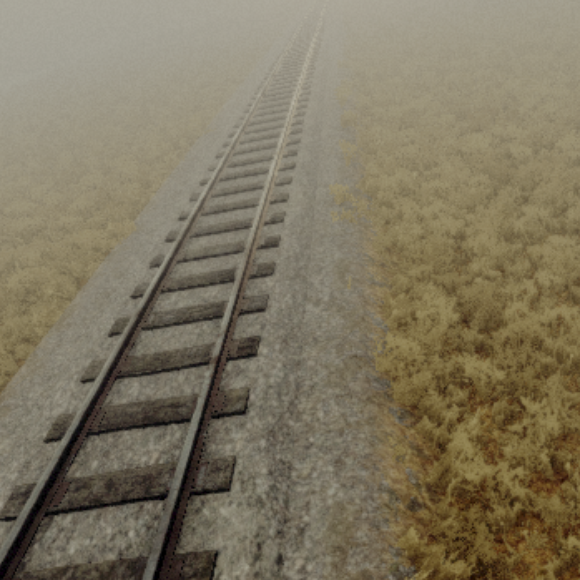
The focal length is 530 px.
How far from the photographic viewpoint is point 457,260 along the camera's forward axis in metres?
9.12

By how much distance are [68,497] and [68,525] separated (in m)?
0.33

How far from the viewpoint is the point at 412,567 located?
14.8ft

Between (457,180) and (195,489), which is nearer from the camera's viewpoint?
(195,489)

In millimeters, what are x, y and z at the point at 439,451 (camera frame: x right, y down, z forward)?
(1716, 1839, 5842)

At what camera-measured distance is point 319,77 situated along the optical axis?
77.7 feet

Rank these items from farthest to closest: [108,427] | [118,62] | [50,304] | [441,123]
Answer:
1. [118,62]
2. [441,123]
3. [50,304]
4. [108,427]

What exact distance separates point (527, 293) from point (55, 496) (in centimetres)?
667

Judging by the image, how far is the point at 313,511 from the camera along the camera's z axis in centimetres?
507

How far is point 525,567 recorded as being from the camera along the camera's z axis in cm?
452

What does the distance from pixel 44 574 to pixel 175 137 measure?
1814cm

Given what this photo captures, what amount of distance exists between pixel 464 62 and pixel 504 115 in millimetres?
7295

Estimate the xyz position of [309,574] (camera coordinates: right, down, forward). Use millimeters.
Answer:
(186, 2472, 4533)

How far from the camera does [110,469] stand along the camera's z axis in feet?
19.9

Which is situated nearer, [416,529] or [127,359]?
[416,529]

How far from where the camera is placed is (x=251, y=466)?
5.56 m

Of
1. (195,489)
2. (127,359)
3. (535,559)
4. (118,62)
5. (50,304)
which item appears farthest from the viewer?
(118,62)

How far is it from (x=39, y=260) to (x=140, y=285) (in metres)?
4.60

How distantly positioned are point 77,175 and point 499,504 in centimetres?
1765

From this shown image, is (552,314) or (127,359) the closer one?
(552,314)

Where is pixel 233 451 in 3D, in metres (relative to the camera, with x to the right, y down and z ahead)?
(-0.59, 1.76, 5.81)

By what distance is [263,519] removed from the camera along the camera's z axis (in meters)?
5.02
